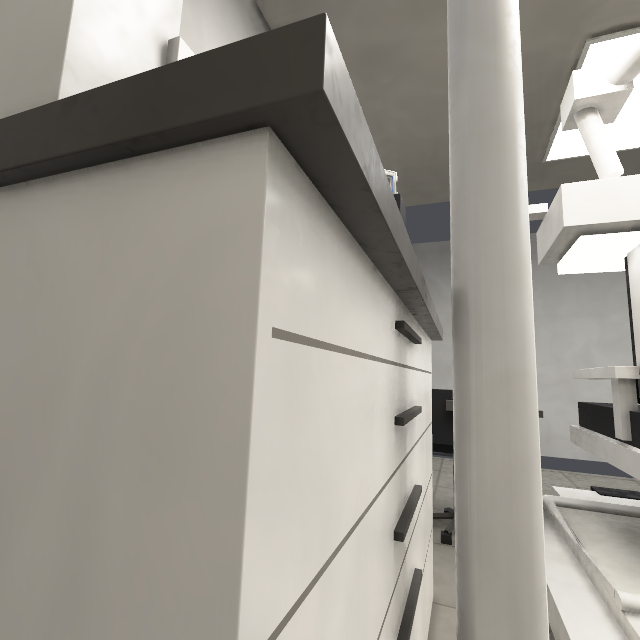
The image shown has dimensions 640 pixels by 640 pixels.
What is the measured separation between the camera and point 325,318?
387mm

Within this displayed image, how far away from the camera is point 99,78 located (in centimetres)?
42.6

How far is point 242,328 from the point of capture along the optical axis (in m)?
0.261

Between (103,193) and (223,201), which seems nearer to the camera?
(223,201)

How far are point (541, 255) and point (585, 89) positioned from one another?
0.819 metres

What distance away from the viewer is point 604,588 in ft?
4.423

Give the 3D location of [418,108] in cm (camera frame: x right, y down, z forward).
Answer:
(74.9, -160.8, 283.3)

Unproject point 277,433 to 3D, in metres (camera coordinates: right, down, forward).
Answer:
(-0.032, 0.086, 0.283)

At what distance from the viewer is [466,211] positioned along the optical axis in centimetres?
88.4

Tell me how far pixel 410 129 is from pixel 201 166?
3244 millimetres

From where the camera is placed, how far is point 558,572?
1556 mm

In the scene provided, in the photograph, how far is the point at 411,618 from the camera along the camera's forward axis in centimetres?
81.5

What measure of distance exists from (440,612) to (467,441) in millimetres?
1133

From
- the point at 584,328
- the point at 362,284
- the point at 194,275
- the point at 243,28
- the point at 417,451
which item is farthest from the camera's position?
the point at 584,328

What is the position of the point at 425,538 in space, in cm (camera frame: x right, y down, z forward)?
(37.5, 77.7, 132.5)

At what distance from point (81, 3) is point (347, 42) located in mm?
2369

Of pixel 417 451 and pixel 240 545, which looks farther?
pixel 417 451

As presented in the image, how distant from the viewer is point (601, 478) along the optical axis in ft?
12.268

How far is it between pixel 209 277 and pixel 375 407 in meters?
0.406

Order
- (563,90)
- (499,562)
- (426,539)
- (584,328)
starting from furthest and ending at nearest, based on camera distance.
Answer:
(584,328) > (563,90) > (426,539) > (499,562)

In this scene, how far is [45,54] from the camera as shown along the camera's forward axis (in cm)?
40.0

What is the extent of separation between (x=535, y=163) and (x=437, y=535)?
329.7cm

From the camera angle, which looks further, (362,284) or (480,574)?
(480,574)
